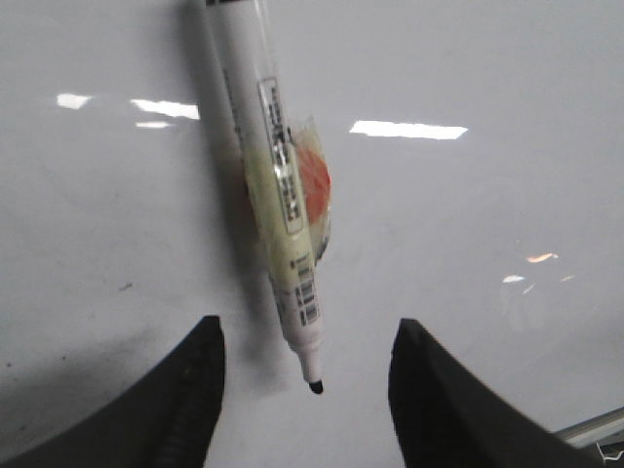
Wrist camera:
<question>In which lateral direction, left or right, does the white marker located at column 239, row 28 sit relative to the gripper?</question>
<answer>Left</answer>
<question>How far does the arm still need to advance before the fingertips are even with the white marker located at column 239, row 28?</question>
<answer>1.3 inches</answer>
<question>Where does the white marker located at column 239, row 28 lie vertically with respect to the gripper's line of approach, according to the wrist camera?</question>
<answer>Up by 2.9 inches</answer>
